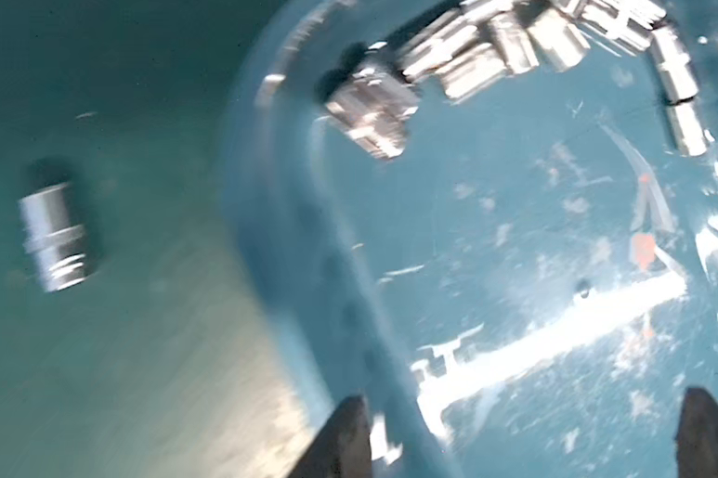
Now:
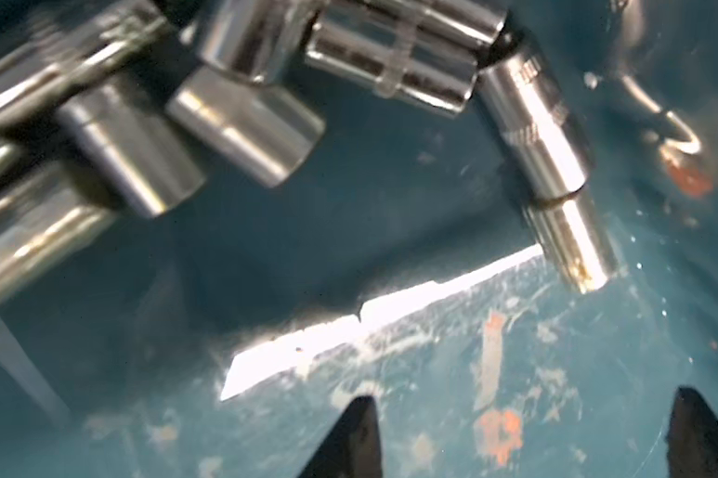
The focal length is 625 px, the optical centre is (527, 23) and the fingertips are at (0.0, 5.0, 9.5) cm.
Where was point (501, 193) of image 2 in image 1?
[652, 98]
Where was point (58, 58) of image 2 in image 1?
out of view
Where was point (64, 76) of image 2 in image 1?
[498, 4]
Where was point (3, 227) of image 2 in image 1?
[466, 68]
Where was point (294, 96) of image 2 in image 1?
[579, 28]
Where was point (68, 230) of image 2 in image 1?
[491, 73]
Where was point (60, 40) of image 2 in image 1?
out of view
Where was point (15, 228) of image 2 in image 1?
[471, 69]
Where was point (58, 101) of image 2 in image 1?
[493, 16]
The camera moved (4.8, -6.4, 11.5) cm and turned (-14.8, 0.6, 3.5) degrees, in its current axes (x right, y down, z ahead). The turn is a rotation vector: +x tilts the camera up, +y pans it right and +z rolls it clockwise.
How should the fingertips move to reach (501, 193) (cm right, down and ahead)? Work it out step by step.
Match in image 1: (652, 98)
Lens distortion: small
With the camera's turn undone = (652, 98) rotated by (14.8, -0.6, -3.5) degrees = (645, -72)
Disparity in y = -72 - 193 = -265 px
Pixels from centre = -72 - 23 = -95 px
Depth = (focal length * move down - pixels from centre * move ahead) / disparity = (625 * (-6.4) - (-95) * 11.5) / (-265) = (-4000 - (-1092.5)) / (-265) = -2907.5 / (-265) = 11.0 cm
Right of the camera ~ -0.5 cm
Down from the camera ~ 2.8 cm
Offset = (right, down, depth) - fingertips = (-0.5, 2.8, 11.0) - (0.0, 5.0, 9.5) = (-0.5, -2.2, 1.5) cm
If I closed now, would that point be between the fingertips? no
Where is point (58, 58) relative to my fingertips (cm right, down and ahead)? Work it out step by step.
Match in image 1: out of view, so can't triangulate
Estimated depth ~ 8.3 cm
Right of the camera = (x - centre x) * depth / focal length = (58 - 527) * 8.3 / 625 = -6.2 cm
Down from the camera = (y - centre y) * depth / focal length = (58 - 23) * 8.3 / 625 = 0.5 cm
Offset = (right, down, depth) - fingertips = (-6.2, 0.5, 8.3) - (0.0, 5.0, 9.5) = (-6.2, -4.5, -1.2) cm
If I closed now, would that point be between the fingertips? no
